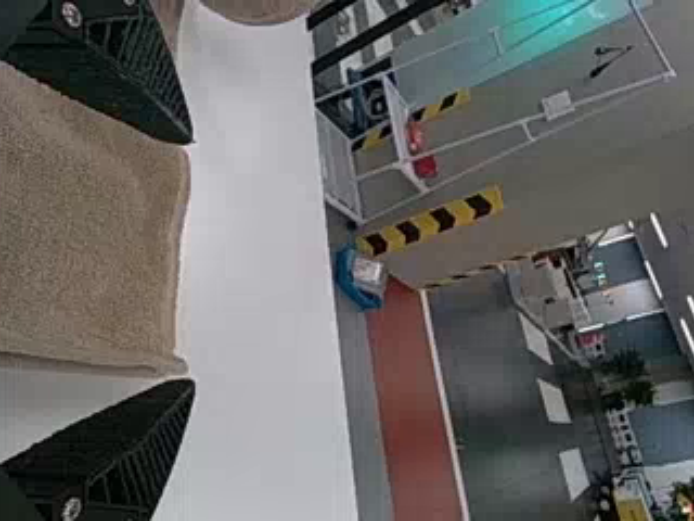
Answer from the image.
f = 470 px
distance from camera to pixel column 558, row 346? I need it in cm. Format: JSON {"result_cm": 926.8}
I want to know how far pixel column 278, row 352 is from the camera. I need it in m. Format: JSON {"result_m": 0.408}
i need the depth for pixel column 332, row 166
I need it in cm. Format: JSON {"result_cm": 242.7}
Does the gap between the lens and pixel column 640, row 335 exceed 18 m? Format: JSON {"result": false}
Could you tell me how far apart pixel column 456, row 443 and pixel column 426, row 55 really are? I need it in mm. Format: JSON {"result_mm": 2313}
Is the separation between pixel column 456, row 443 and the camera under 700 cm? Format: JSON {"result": true}
